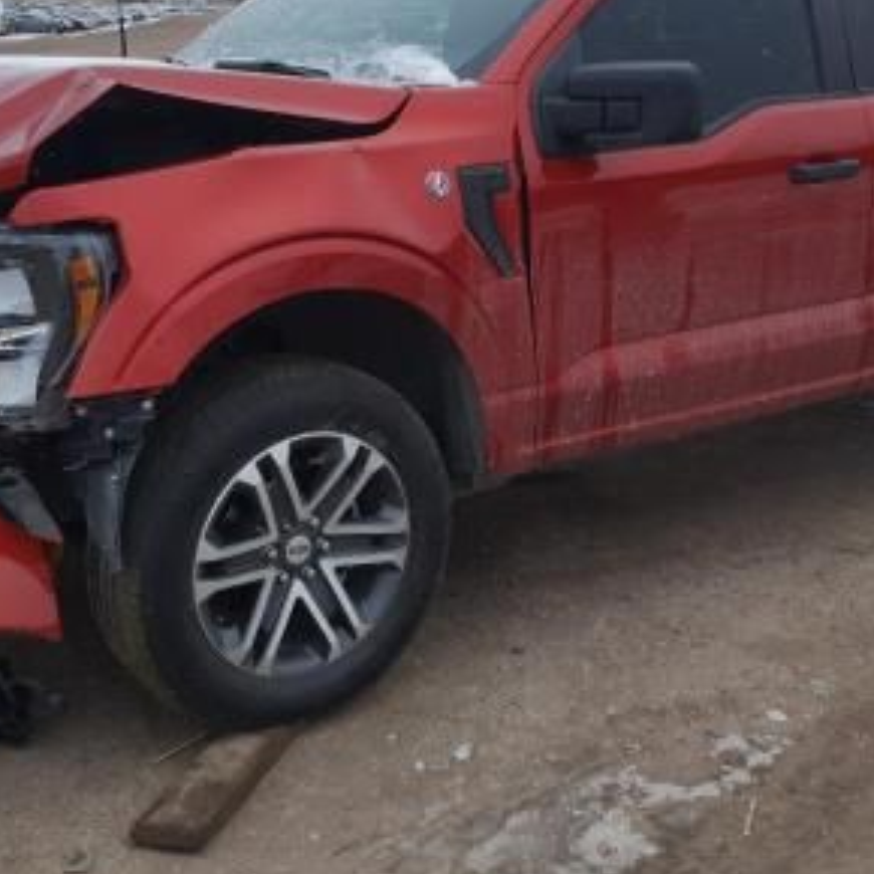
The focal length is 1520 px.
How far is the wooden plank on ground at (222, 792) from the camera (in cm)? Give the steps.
Endpoints: (283, 728), (163, 853)
Physical span ~ 36.5 cm
Span in pixels = sqrt((283 - 163)**2 + (853 - 728)**2) = 173 px
Depth = focal length * physical span / span in pixels = 1520 * 36.5 / 173 = 320.7 cm
